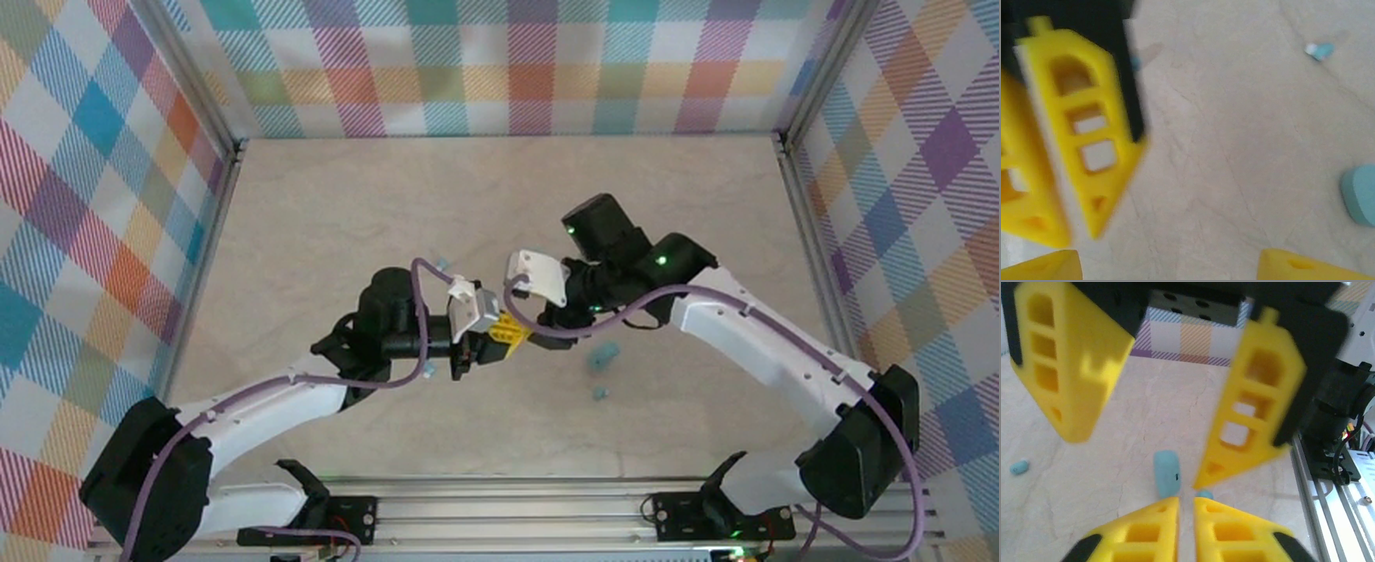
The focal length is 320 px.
<question>How far into the scene is the earbud at pixel [1320, 51], counting from the camera in inches?</question>
<answer>13.5in.</answer>
<question>Okay, how far behind the spot at [1098, 45] does the case at pixel [1370, 196] sit in inches?</question>
<answer>8.7in.</answer>
<question>closer one? the spot at [1050, 20] / the spot at [1214, 125]</question>
<answer>The spot at [1050, 20].</answer>
<question>The spot at [1022, 217] further away than the spot at [1136, 227]?</question>
<answer>No.</answer>
<question>Estimate the real-world distance between the spot at [1238, 105] and the case at pixel [1370, 196]. [inches]</question>
<answer>5.8in.</answer>
